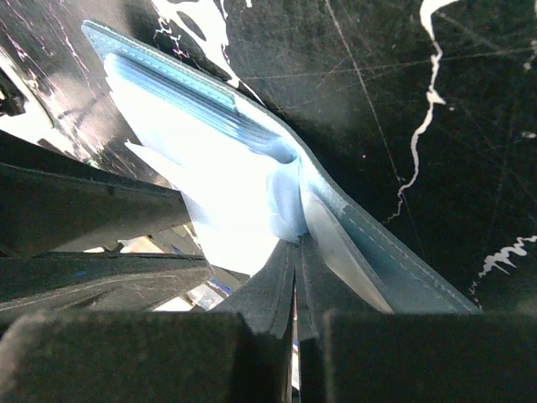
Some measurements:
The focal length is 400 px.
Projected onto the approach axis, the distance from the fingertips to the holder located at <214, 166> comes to 0.3 in.
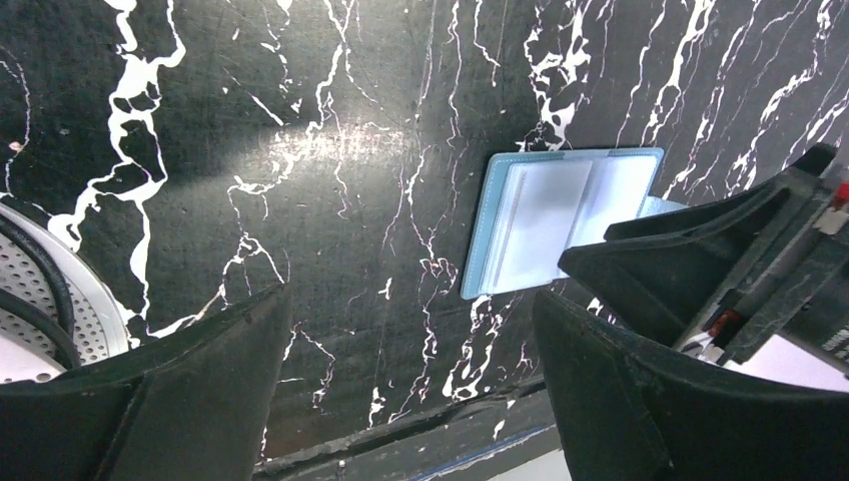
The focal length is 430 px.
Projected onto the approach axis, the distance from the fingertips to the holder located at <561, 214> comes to 4.9 in.
